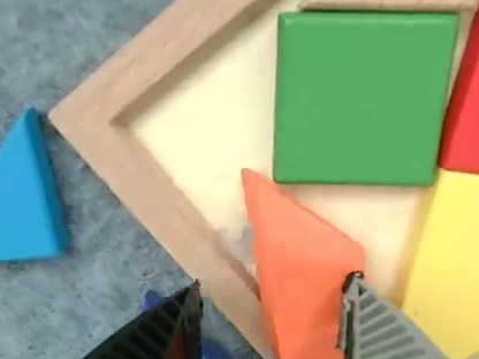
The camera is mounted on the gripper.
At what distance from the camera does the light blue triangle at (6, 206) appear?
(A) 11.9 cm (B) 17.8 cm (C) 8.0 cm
(A) 11.9 cm
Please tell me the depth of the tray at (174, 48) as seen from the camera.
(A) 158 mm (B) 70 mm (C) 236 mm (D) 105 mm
(D) 105 mm
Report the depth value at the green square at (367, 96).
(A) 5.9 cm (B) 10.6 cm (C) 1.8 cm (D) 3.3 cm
(B) 10.6 cm
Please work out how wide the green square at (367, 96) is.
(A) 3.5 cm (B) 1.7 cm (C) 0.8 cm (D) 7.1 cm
(A) 3.5 cm
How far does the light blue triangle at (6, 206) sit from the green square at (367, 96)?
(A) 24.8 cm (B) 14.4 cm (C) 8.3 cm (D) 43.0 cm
(C) 8.3 cm
